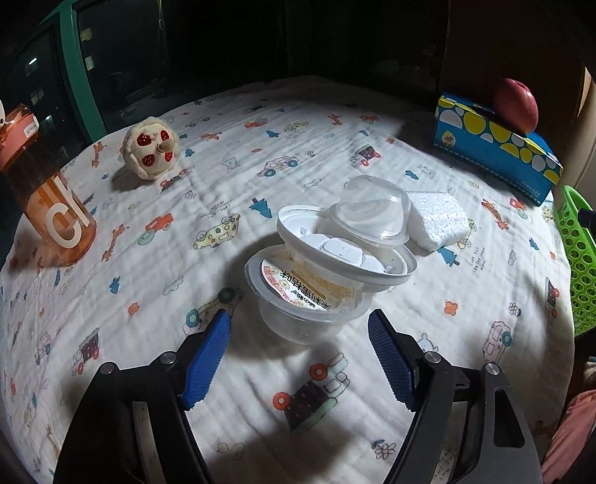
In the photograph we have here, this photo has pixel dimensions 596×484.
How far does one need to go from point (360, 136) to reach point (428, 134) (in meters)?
0.141

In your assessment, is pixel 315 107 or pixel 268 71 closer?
pixel 315 107

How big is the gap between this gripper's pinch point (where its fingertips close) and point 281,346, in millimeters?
26

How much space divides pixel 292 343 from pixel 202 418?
0.257ft

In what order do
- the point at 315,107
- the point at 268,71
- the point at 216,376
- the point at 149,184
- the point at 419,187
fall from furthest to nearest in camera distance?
the point at 268,71, the point at 315,107, the point at 149,184, the point at 419,187, the point at 216,376

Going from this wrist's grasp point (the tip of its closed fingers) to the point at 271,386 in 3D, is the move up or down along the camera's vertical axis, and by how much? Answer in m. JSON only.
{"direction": "down", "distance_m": 0.045}

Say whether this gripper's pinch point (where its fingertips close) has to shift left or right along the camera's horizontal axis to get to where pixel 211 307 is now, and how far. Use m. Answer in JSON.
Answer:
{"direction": "left", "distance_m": 0.061}

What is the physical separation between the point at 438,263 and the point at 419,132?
0.279 meters

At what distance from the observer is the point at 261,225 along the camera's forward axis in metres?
0.198

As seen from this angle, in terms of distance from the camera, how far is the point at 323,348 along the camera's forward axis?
133mm

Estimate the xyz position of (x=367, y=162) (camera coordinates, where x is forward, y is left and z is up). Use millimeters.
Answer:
(252, -85, 110)

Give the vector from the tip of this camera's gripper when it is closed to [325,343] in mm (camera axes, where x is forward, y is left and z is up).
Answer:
(5, -18, -22)

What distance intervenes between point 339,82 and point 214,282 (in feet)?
2.190

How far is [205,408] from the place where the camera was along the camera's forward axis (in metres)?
0.110

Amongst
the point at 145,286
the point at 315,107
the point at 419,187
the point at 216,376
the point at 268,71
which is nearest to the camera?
the point at 216,376

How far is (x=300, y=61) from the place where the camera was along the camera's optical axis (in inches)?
21.31

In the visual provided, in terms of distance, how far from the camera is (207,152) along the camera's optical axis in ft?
0.957

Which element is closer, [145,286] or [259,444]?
[259,444]

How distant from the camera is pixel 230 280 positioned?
16.5cm

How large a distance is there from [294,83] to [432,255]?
1.889 feet

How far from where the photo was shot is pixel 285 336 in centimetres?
11.5

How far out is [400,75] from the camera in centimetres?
42.8

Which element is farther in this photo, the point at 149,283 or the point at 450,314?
the point at 149,283

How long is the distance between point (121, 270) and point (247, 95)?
470 mm

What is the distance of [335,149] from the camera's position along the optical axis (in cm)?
27.4

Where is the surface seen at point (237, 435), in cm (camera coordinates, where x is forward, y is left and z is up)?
(10.0, 3.5, -10.8)

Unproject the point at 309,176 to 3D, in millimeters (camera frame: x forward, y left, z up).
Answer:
(238, -13, 83)
